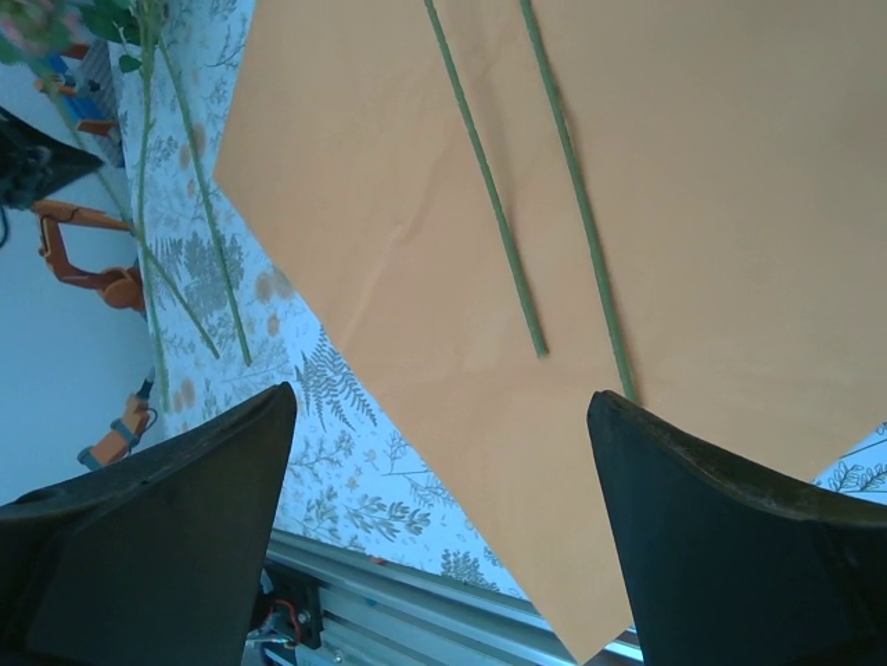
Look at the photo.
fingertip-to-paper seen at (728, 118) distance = 7.9 inches
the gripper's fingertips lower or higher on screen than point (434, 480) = higher
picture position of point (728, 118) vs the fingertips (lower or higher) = higher
